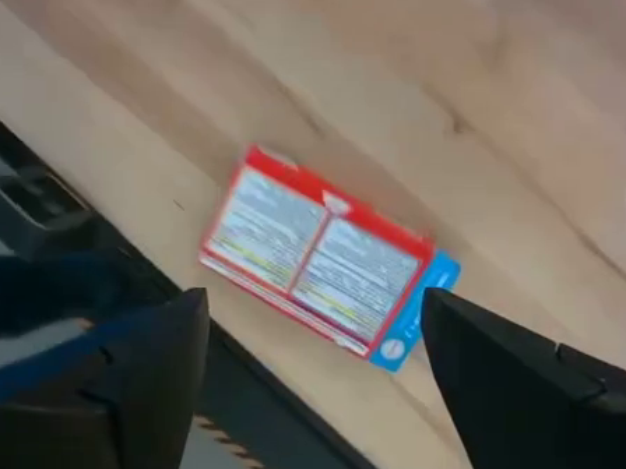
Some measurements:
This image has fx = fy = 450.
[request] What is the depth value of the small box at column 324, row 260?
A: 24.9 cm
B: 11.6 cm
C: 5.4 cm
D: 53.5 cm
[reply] A: 24.9 cm
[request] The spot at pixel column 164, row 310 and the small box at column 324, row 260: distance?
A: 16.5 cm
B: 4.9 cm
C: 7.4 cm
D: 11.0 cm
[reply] A: 16.5 cm
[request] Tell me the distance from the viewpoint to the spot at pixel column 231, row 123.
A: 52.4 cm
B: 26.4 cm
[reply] B: 26.4 cm
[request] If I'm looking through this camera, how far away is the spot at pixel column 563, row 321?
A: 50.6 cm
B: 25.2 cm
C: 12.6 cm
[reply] B: 25.2 cm
